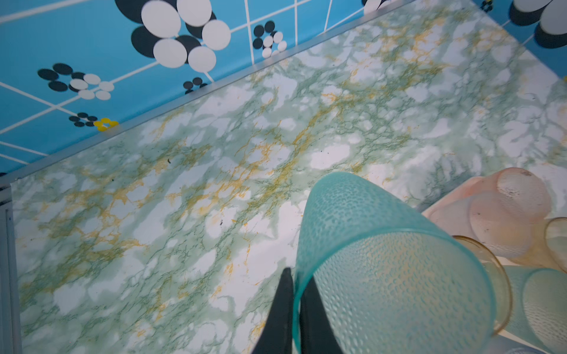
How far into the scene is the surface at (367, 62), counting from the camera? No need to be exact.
0.46 metres.
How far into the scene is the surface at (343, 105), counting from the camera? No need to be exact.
0.42 metres.
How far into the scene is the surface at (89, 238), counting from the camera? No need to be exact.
0.34 metres.
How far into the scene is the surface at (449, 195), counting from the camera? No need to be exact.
0.35 metres.
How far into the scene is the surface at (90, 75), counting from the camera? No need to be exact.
0.34 metres.
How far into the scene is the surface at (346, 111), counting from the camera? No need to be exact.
0.42 metres.
